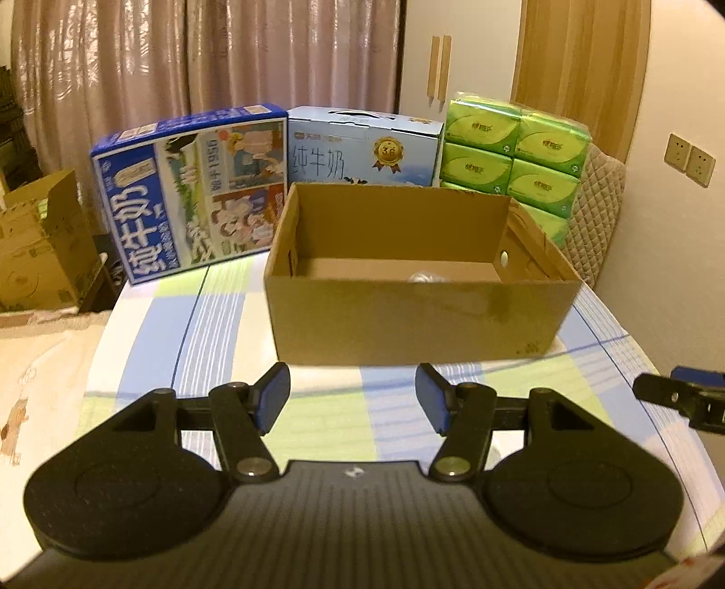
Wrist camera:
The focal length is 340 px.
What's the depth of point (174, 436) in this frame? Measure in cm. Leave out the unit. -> 6.7
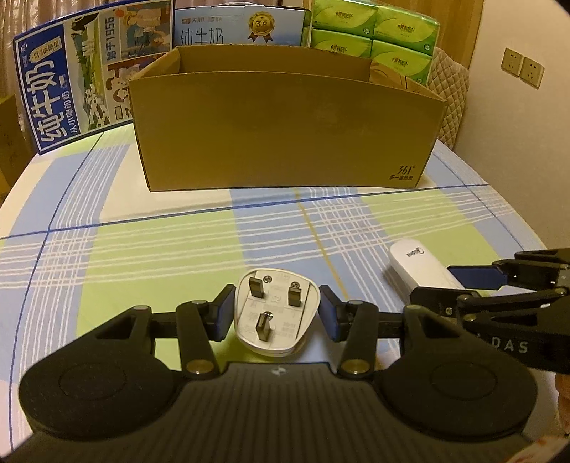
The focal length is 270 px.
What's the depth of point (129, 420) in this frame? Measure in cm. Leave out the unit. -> 3.7
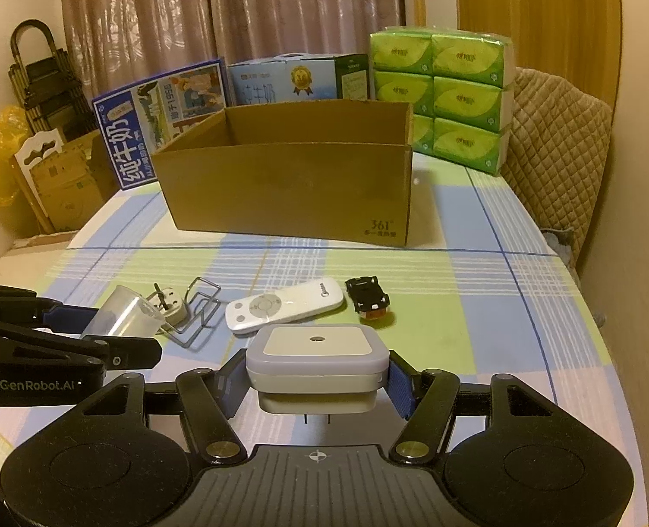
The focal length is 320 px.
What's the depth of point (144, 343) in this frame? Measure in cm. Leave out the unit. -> 15.4
